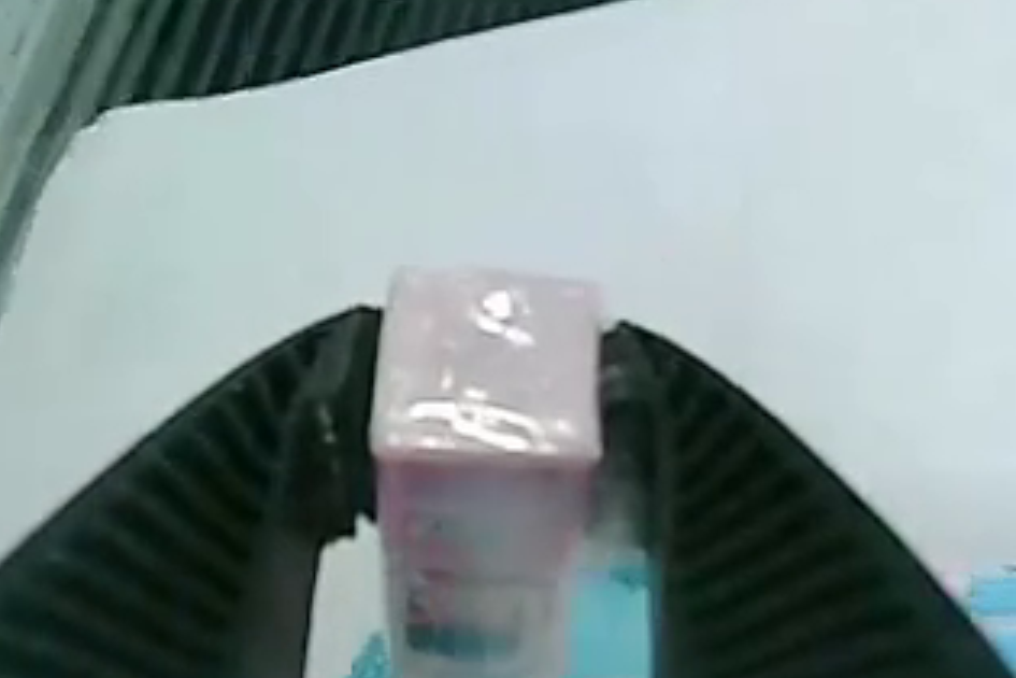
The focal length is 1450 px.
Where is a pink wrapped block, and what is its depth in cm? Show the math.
Position in the image: (491, 514)
Opposite edges: (375, 505), (591, 505)
Apparent span = 591 - 375 = 216 px
Physical span: about 1.9 cm
Depth = focal length * physical span / apparent span = 1450 * 1.9 / 216 = 12.8 cm
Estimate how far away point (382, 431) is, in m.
0.122
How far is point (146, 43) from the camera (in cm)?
89.3
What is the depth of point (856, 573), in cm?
10.0
